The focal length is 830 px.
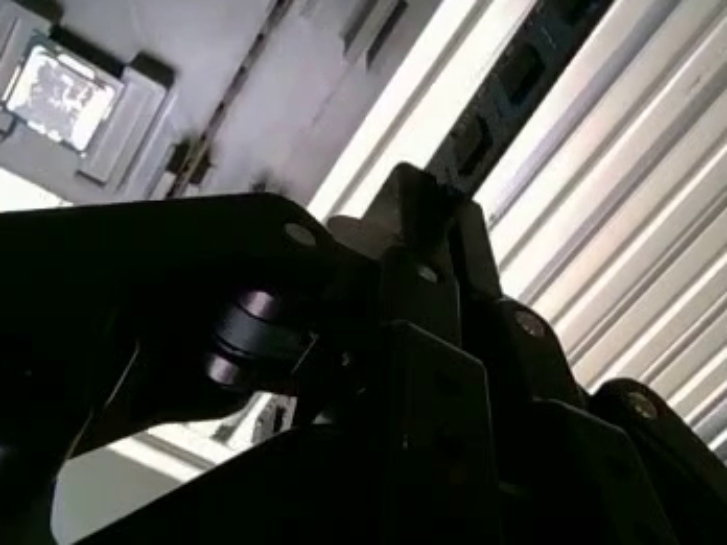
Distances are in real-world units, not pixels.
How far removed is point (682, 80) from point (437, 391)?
28.2 centimetres

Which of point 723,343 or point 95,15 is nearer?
point 95,15

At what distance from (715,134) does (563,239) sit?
0.255 feet

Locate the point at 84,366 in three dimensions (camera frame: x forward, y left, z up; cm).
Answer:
(7.7, 2.6, -0.9)

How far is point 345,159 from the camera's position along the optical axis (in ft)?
1.141

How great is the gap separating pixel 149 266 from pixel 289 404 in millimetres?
30

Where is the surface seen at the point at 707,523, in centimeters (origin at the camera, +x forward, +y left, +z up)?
(10.0, -4.2, -3.1)

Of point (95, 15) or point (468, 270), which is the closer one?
point (468, 270)

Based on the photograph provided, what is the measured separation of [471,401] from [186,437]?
0.364 metres

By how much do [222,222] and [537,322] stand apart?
1.88 inches

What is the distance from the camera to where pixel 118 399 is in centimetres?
9.4

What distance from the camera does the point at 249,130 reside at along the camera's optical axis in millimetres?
335

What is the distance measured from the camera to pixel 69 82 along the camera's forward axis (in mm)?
314

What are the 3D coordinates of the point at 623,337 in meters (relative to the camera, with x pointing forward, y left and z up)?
(0.394, -0.125, -0.031)

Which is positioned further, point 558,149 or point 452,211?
point 558,149

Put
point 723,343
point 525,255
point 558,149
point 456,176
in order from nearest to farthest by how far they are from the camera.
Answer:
point 456,176, point 558,149, point 525,255, point 723,343

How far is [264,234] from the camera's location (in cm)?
10.7

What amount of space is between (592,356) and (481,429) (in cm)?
33.0

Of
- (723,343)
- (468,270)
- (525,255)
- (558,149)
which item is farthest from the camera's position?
(723,343)

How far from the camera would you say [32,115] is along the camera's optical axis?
0.322 meters

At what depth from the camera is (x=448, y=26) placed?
0.319 m

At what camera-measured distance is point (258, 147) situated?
1.113ft

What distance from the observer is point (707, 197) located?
35.4 cm
